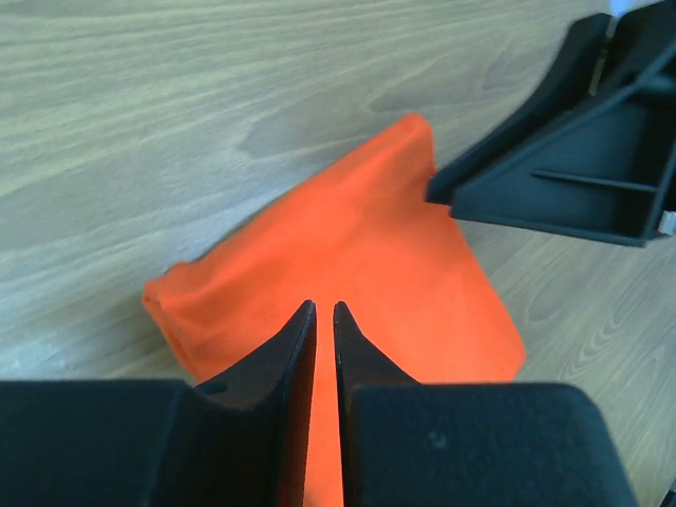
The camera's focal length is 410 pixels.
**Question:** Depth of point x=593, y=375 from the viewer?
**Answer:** 39.5 cm

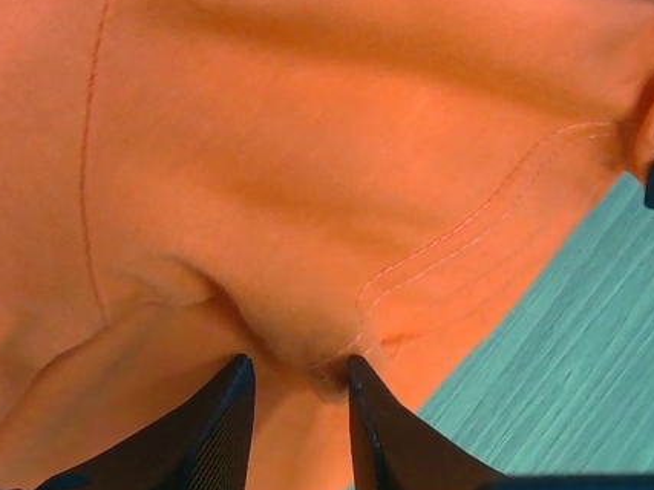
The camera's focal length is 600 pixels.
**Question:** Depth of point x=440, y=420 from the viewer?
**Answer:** 19.3 cm

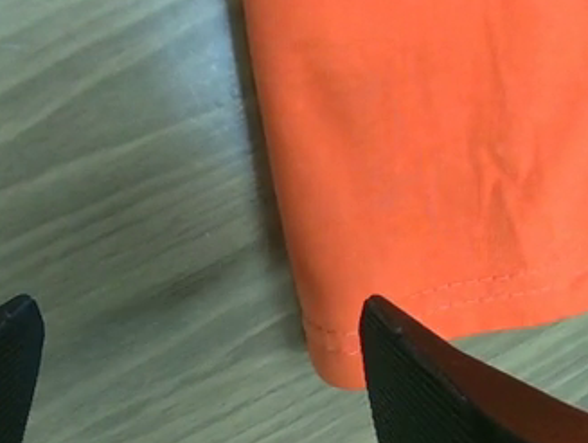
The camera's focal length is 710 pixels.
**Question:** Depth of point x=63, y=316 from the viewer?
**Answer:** 16.2 cm

